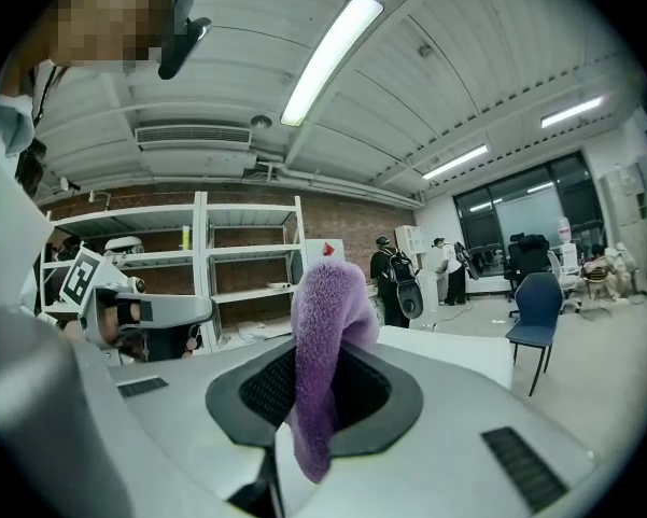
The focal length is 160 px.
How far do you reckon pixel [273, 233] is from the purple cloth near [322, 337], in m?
2.31
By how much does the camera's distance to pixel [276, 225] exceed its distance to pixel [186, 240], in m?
1.04
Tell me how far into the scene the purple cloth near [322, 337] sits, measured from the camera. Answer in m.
0.08
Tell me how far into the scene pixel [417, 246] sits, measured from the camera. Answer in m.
3.46
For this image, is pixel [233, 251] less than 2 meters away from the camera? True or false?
true
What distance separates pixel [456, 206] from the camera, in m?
3.32
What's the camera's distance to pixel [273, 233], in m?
2.24
